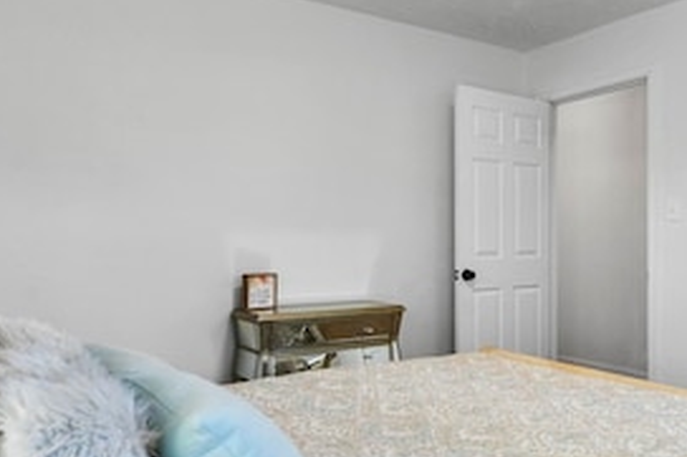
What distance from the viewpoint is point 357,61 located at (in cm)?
387

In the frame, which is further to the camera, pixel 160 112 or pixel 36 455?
pixel 160 112

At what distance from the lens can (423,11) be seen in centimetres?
378

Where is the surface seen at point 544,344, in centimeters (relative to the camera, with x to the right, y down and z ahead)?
(142, 81, 426)

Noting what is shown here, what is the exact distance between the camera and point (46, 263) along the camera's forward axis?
3119mm

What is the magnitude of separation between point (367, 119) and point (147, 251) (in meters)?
1.47

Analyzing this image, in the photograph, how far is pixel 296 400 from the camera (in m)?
1.85

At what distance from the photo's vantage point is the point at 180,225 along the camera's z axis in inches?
134

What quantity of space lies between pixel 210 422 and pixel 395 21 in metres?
3.42

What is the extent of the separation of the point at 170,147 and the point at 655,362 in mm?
2889

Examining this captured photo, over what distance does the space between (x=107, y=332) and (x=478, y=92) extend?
8.19 feet

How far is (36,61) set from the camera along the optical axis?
3115mm

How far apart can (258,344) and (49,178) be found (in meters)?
1.23

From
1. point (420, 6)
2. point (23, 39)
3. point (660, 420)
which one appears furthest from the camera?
point (420, 6)

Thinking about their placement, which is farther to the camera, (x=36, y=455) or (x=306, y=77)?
(x=306, y=77)

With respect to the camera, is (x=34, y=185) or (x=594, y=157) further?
(x=594, y=157)

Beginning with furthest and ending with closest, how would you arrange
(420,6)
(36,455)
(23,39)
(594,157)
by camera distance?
(594,157)
(420,6)
(23,39)
(36,455)

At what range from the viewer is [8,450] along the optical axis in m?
0.80

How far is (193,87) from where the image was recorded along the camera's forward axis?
3424 mm

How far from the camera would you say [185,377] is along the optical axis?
3.79 feet

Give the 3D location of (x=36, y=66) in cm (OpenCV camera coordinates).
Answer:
(-134, -72, 311)

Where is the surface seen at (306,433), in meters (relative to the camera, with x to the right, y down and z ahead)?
(-0.07, 0.50, 1.57)

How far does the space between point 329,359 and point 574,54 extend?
8.19ft
